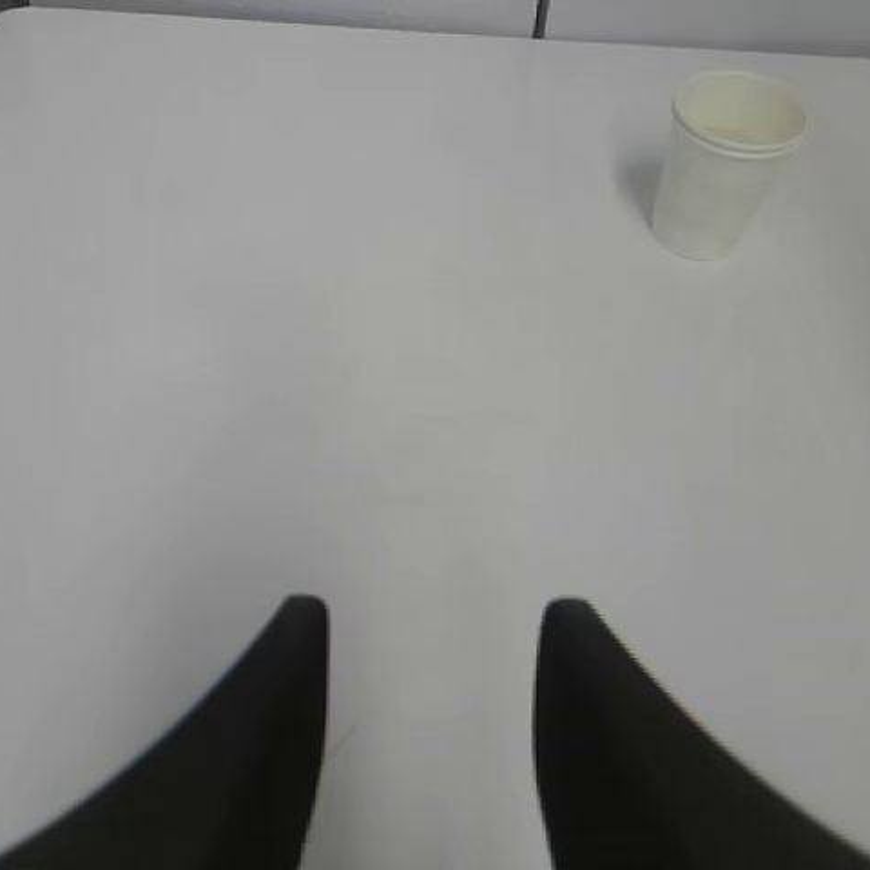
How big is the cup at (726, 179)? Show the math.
Real size ≈ 10.1 cm
Edge pixels: (712, 257), (747, 74)
Size in pixels = √((747 - 712)² + (257 - 74)²) = 186 px
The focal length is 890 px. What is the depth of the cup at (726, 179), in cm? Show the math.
Depth = focal length × real size / size in pixels = 890 × 10.1 / 186 = 48.3 cm
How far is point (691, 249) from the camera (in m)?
0.52
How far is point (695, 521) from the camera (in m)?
0.41
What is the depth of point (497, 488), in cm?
41.1
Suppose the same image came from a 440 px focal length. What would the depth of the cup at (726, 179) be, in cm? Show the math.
Depth = focal length × real size / size in pixels = 440 × 10.1 / 186 = 23.9 cm
